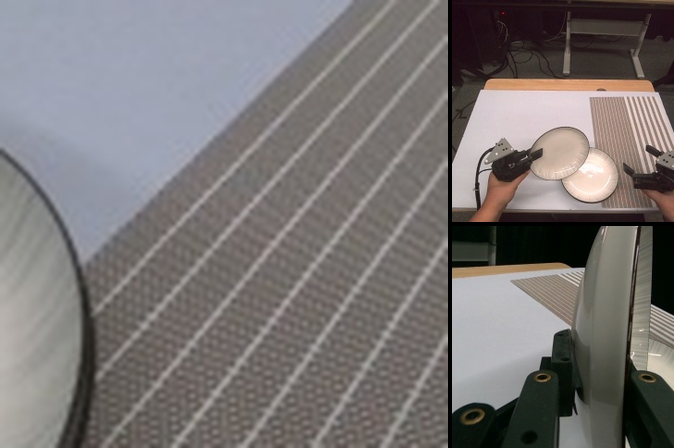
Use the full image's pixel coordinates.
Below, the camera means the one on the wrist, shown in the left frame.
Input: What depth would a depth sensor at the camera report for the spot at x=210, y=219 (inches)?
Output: 10.7 inches, roughly.
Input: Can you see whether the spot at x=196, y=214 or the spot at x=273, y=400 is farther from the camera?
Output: The more distant is the spot at x=196, y=214.
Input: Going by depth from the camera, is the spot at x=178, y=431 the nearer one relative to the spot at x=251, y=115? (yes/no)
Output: yes
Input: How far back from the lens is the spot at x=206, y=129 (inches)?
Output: I'd estimate 12.0 inches.
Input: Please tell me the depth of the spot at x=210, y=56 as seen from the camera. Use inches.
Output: That's 13.1 inches.
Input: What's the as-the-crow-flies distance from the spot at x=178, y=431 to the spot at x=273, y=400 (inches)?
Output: 0.9 inches
